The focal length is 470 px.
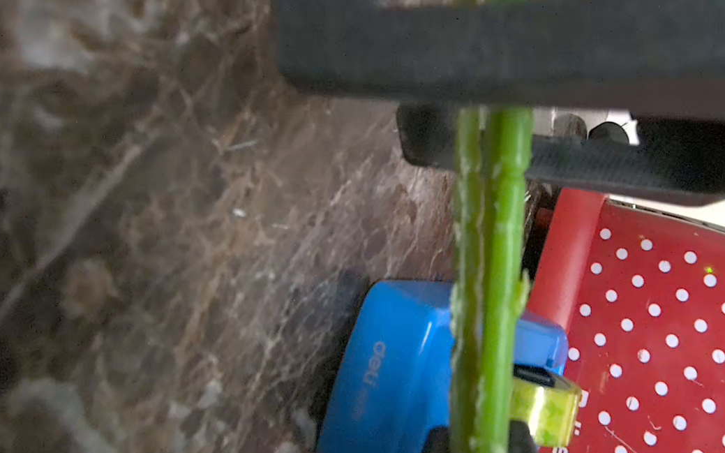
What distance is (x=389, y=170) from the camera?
0.479 ft

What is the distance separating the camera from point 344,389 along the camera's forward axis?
0.482 ft

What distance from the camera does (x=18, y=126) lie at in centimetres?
7.6

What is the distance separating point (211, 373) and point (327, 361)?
0.134ft

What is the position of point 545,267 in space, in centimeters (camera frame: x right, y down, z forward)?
(10.9, 2.3, 26.4)

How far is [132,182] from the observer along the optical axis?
89 mm

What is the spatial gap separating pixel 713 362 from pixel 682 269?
47 mm

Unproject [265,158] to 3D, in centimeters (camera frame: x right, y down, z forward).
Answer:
(-2.0, -1.4, 10.8)

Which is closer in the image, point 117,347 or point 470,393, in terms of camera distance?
point 470,393

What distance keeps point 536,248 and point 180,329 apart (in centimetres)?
22.8

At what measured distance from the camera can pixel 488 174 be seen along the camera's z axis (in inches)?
2.85

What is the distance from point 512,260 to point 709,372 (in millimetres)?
221

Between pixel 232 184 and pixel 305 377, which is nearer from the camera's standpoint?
pixel 232 184

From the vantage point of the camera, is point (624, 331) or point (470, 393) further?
point (624, 331)

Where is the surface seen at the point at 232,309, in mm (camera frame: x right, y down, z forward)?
(-26, 16, 114)

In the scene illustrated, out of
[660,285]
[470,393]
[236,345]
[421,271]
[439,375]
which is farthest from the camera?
[660,285]

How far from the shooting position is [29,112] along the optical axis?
0.076 meters

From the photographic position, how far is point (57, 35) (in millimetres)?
75

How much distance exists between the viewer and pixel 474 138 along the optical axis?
0.073m

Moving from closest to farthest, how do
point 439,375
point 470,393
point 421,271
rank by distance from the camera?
point 470,393, point 439,375, point 421,271

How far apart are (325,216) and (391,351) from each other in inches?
1.69

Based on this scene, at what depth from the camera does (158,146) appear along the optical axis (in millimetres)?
90
